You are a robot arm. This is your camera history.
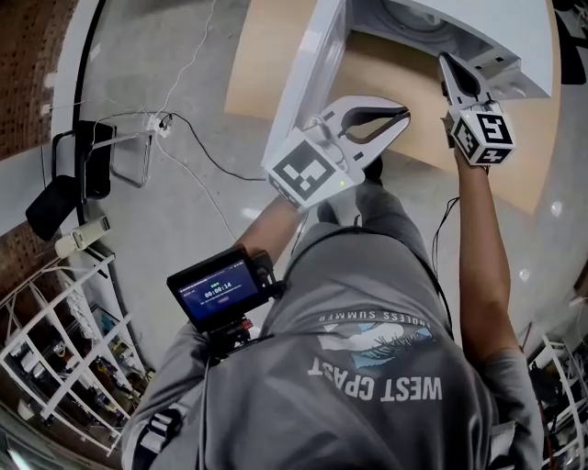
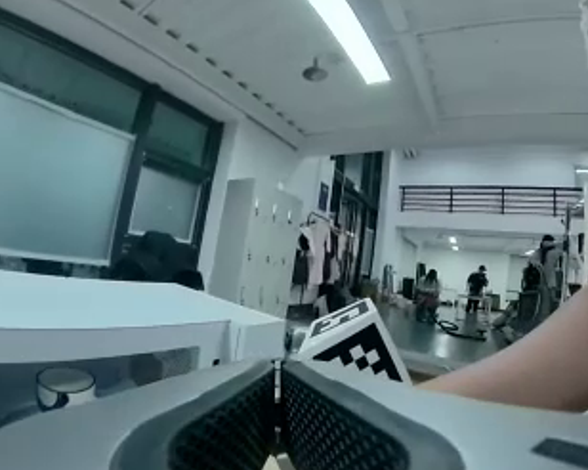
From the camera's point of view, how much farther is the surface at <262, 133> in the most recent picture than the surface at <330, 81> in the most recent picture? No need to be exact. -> 74 cm.
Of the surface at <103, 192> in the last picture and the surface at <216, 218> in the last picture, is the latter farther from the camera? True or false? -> True.
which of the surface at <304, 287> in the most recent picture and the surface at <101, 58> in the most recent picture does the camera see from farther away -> The surface at <304, 287> in the most recent picture.
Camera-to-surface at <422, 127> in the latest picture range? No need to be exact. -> 321 cm.
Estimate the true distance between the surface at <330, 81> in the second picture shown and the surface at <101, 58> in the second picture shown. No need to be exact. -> 228 cm.
